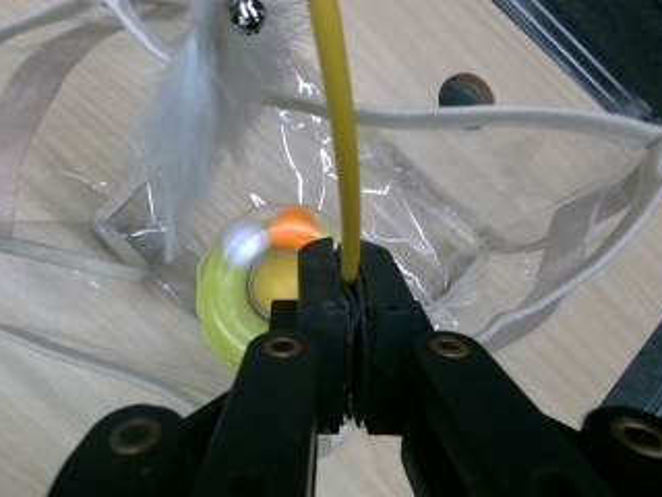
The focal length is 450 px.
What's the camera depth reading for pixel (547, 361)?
37.7 centimetres

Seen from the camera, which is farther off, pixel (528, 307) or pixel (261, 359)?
Pixel (528, 307)

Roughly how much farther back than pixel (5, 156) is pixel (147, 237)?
8.0 centimetres

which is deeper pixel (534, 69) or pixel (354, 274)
Pixel (534, 69)

